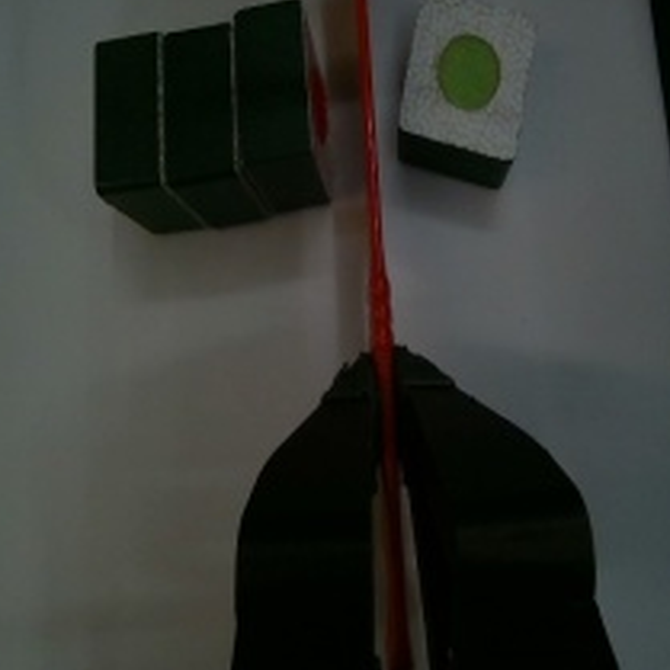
Input: What's the camera depth reading for pixel (203, 203)?
Output: About 0.138 m from the camera.
Input: From the camera, how far is pixel (443, 411)?
Output: Close to 0.098 m.
Input: I'd like the distance from the camera to pixel (581, 206).
Output: Looks like 0.143 m.
Input: I need to know if pixel (645, 389) is closer than 0.34 m to the camera. Answer yes or no.
Output: Yes.
